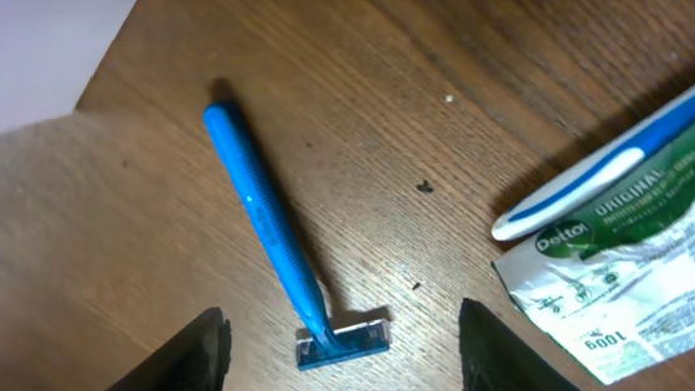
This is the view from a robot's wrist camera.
Compute the lateral displacement of the green packet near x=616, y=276 from the center of the fingertips. No need to be exact.
8 cm to the right

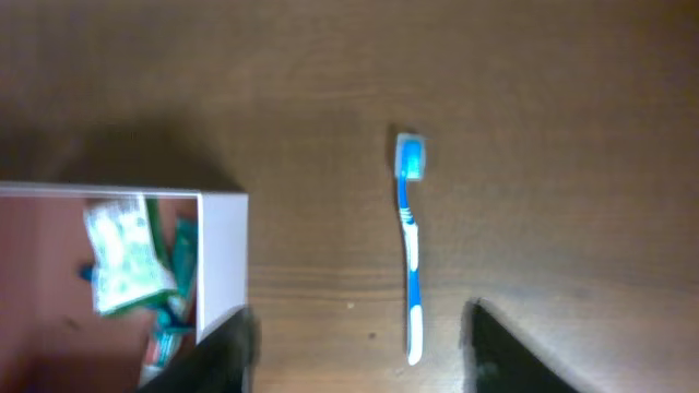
Compute the lateral displacement of the toothbrush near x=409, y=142 from the center of the fingertips. No need to be exact.
5 cm to the right

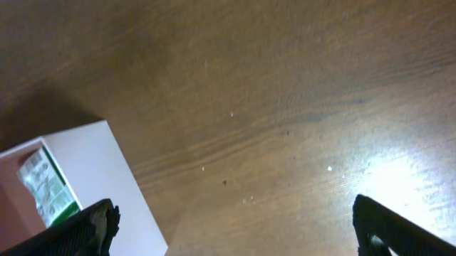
Compute the lateral displacement of the box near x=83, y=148 from the center of the fingertips. No need to be exact.
15 cm to the left

